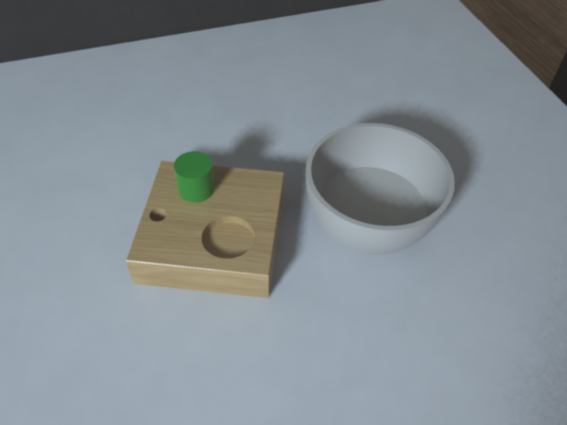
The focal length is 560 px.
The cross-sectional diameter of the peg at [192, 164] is 1.2 inches.
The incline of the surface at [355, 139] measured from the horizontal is 83°.
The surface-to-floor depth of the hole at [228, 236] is 0.3 inches.
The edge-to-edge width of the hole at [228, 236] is 1.6 inches.
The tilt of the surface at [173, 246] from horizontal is 0°.
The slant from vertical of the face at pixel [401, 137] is 3°.
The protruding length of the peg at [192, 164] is 1.1 inches.
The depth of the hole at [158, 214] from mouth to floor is 0.5 inches.
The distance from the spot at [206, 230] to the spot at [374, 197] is 6.0 inches.
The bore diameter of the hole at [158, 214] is 0.5 inches.
